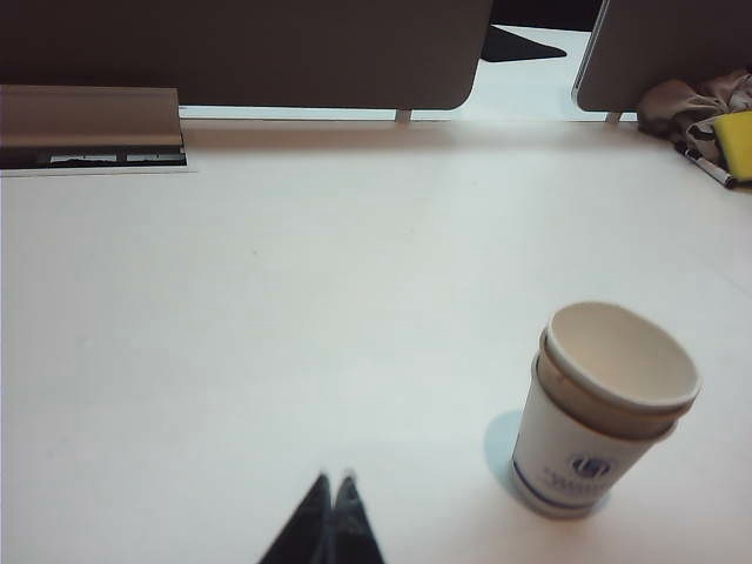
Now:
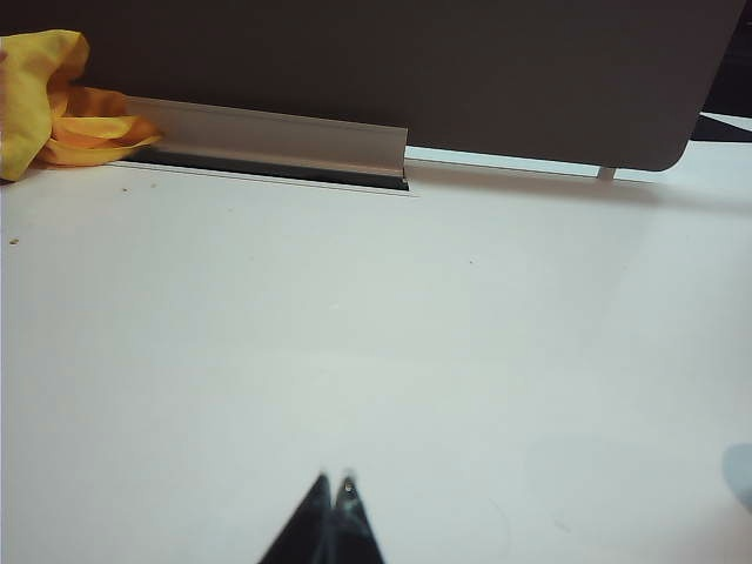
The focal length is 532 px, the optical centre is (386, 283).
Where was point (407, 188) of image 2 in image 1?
[183, 161]
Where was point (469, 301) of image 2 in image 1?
[249, 304]
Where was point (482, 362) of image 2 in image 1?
[259, 380]
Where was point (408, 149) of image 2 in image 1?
[183, 110]
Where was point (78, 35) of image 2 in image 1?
out of view
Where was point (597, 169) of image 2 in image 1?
[392, 112]
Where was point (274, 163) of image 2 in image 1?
[12, 148]
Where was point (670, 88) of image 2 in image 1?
[448, 24]
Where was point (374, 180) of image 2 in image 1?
[145, 154]
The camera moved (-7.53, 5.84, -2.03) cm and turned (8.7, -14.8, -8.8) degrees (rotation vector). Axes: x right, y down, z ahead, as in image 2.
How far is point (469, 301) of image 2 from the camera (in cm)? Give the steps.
In image 1: (249, 304)
Lens distortion: small
Corrected for the turn = (249, 304) rotated by (-8.7, 14.8, 8.8) degrees = (380, 374)
Shift in x = 380 − 469 = -89 px
Pixels from centre = 380 − 386 = -6 px
Depth = (focal length × move right − pixels from centre × move ahead) ÷ shift = (532 × (-7.53) − (-6) × (-2.03)) ÷ (-89) = (-4005.96 − 12.18) ÷ (-89) = -4018.14 ÷ (-89) = 45.1 cm
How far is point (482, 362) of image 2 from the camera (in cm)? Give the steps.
In image 1: (259, 380)
Lens distortion: small
Corrected for the turn = (259, 380) rotated by (-8.7, 14.8, 8.8) degrees = (377, 452)
Shift in x = 377 − 482 = -105 px
Pixels from centre = 377 − 386 = -9 px
Depth = (focal length × move right − pixels from centre × move ahead) ÷ shift = (532 × (-7.53) − (-9) × (-2.03)) ÷ (-105) = (-4005.96 − 18.27) ÷ (-105) = -4024.23 ÷ (-105) = 38.3 cm
